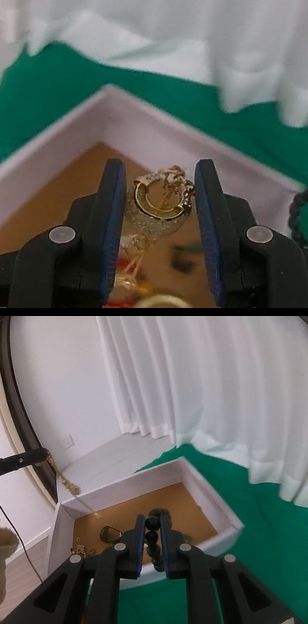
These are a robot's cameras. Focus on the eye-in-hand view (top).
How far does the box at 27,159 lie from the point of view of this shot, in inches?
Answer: 14.6 in
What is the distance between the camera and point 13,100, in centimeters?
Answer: 55.6 cm
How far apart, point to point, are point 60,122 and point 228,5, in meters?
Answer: 0.378 m
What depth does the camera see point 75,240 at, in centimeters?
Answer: 7.9 cm
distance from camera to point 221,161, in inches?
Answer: 17.5 in
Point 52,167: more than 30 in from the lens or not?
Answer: No
